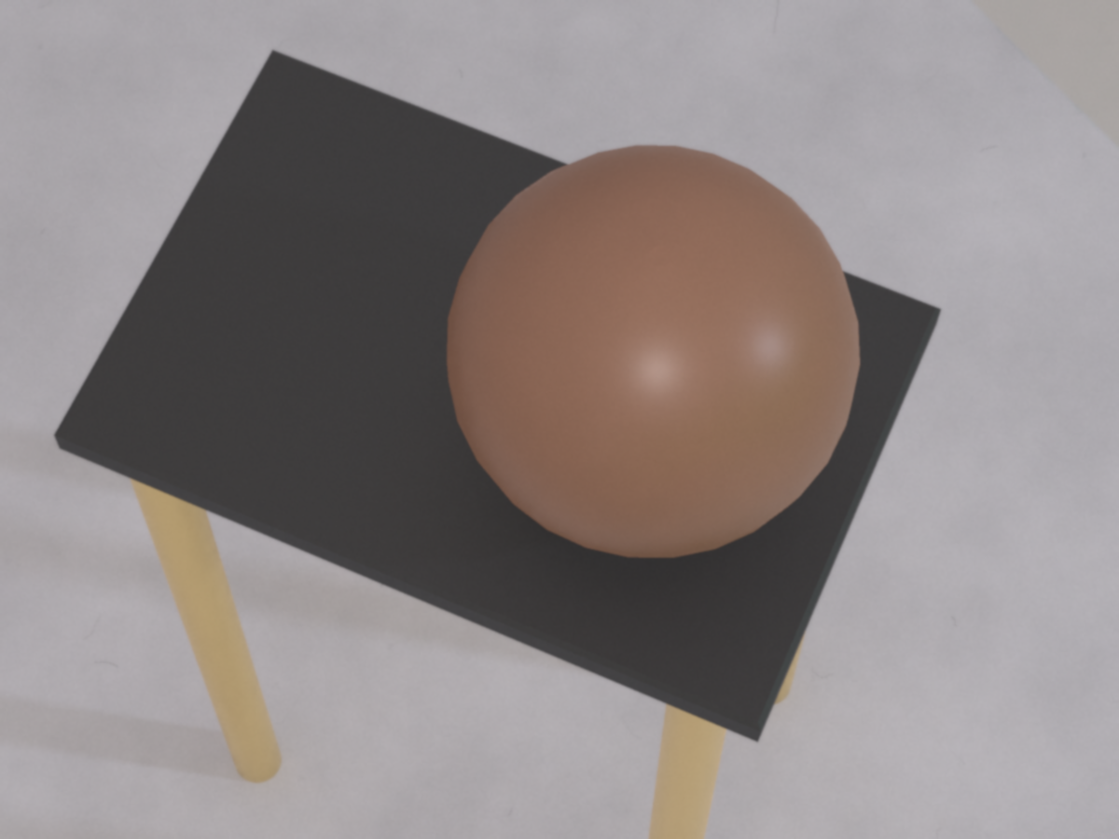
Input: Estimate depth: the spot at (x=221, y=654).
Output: I'd say 56.2 cm.
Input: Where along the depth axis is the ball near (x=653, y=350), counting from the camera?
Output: 40.0 cm, roughly.
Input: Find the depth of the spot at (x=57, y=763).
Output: Roughly 65.0 cm from the viewpoint.
